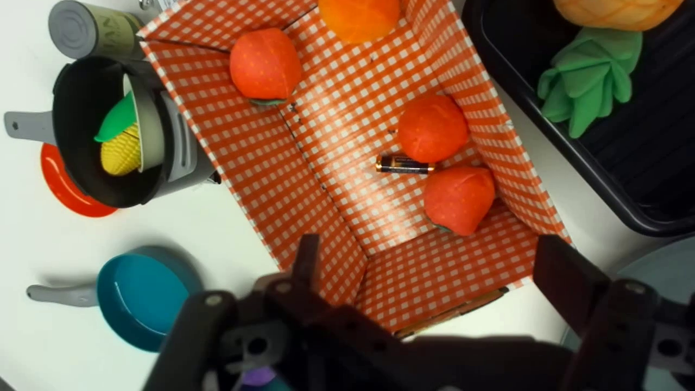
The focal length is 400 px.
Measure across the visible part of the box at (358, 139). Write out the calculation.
Real size ≈ 18.1 cm
Edges: (236, 201), (488, 75)
Apparent size = √((488 − 236)² + (201 − 75)²) = 282 px
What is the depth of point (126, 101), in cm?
33.4
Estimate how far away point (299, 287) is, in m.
0.117
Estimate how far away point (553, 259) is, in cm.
14.4
